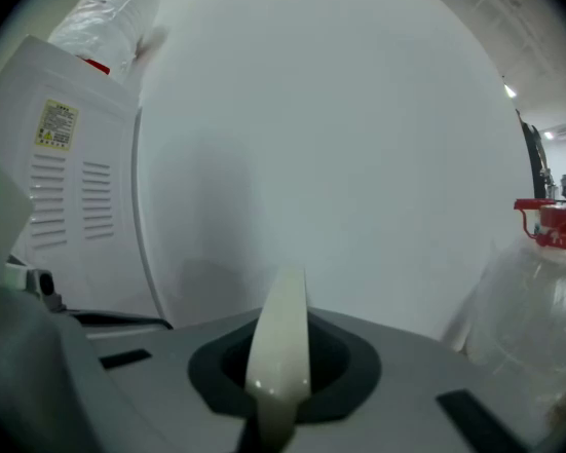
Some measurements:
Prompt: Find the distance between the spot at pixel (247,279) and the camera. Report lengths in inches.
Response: 8.9

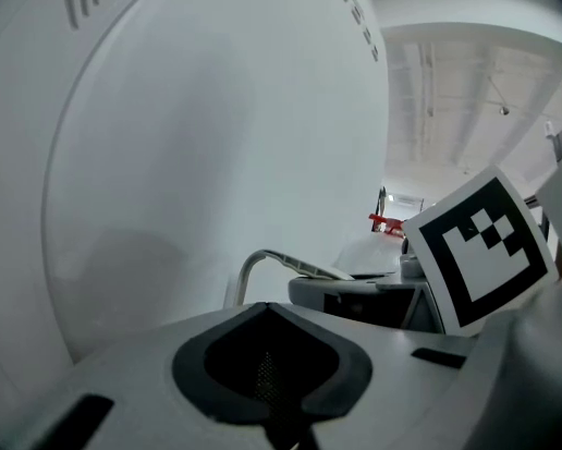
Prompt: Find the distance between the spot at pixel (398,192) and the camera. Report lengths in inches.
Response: 191.6

